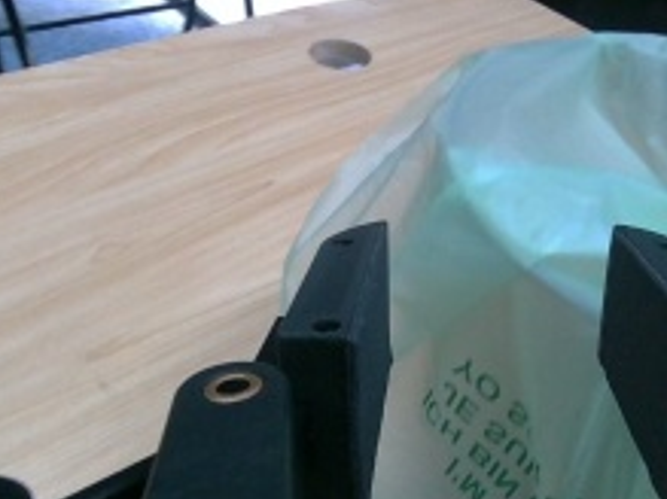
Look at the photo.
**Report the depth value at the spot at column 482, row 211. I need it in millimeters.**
around 157 millimetres

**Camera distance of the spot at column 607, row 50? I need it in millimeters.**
around 230 millimetres

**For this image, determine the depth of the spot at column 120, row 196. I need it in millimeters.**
around 399 millimetres

